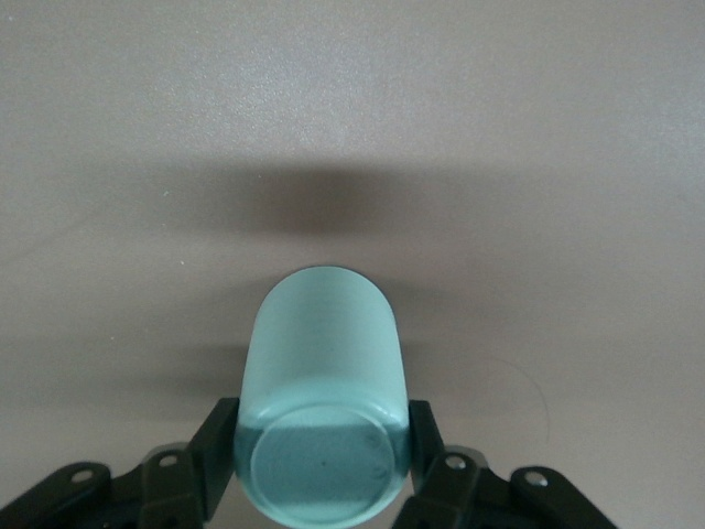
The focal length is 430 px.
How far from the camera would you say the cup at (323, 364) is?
13.5 cm
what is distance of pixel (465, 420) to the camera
22.8 cm
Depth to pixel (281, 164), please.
18.6 cm
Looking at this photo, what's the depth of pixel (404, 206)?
19.5 cm
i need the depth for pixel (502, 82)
18.4 cm
